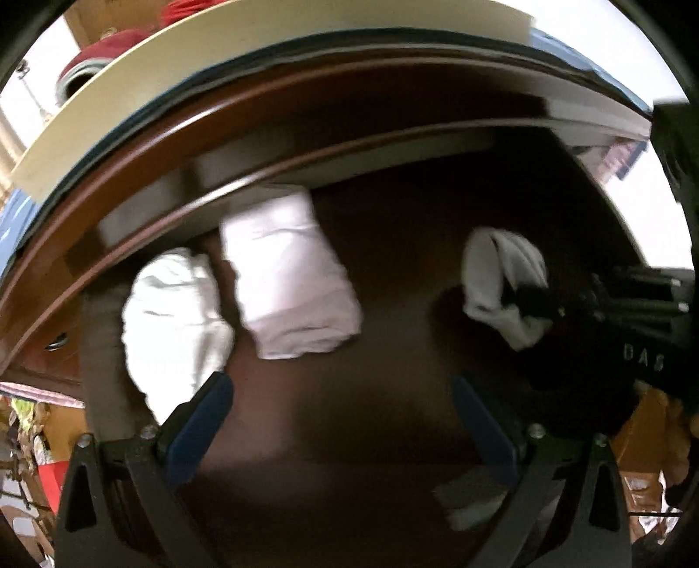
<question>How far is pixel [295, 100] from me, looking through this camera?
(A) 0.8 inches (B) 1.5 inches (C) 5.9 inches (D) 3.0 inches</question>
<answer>(D) 3.0 inches</answer>
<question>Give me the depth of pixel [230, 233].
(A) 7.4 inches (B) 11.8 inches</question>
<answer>(A) 7.4 inches</answer>
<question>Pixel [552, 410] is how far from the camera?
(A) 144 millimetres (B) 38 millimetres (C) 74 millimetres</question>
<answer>(A) 144 millimetres</answer>
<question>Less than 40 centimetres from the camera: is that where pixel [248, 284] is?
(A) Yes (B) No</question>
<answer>(A) Yes</answer>
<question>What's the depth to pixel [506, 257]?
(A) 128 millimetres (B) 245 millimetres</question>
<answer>(A) 128 millimetres</answer>
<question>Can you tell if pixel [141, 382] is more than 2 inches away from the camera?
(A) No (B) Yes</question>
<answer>(B) Yes</answer>
